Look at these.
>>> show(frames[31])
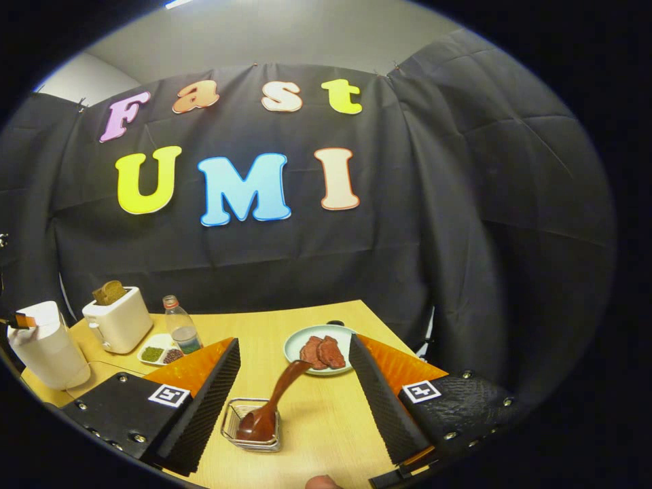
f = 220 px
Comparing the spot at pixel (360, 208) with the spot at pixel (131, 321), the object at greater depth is the spot at pixel (360, 208).
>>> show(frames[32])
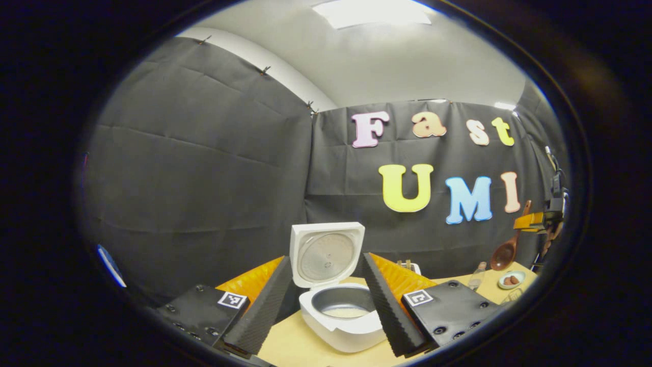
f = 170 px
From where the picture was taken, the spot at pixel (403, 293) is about 7.5 cm away.
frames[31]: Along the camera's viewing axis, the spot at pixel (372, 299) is 96.5 cm out.
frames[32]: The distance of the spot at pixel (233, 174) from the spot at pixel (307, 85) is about 282.4 cm.
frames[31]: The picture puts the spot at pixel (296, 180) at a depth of 87.1 cm.
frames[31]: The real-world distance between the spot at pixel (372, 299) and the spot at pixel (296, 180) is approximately 67.5 cm.
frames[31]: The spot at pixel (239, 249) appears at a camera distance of 82.2 cm.
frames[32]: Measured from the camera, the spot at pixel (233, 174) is 71.3 cm away.
